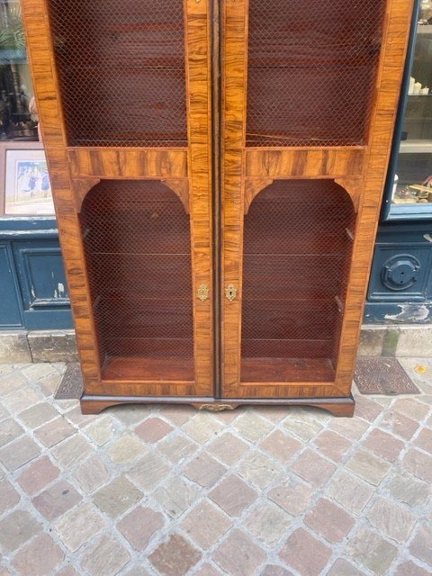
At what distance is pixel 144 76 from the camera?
2078 mm

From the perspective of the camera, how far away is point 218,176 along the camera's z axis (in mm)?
2006

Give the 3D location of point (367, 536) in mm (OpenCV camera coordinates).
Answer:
(660, 1082, 1886)

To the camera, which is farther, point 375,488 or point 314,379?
point 314,379

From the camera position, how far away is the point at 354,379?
2.90 m

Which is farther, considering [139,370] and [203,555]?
[139,370]

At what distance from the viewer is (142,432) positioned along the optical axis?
245 cm

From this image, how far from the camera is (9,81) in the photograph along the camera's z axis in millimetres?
2670

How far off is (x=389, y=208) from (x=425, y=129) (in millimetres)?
617

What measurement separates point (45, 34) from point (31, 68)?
148 mm

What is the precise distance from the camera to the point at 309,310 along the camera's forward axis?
270 centimetres

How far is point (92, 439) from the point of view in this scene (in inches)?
94.7

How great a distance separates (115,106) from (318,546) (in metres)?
2.21

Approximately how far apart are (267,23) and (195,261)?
1135 mm

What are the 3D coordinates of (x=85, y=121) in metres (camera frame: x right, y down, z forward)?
(-0.63, -0.81, 2.10)

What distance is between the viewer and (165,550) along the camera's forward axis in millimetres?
1838

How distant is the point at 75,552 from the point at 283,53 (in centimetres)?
240

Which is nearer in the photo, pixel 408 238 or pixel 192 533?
pixel 192 533

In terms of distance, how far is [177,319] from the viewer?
108 inches

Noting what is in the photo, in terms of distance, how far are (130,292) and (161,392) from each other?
0.63 m

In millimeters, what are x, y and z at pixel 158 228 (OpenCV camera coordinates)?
(-328, -343, 2486)

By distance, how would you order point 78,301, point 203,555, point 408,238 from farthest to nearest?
point 408,238 → point 78,301 → point 203,555

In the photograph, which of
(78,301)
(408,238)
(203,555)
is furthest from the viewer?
(408,238)
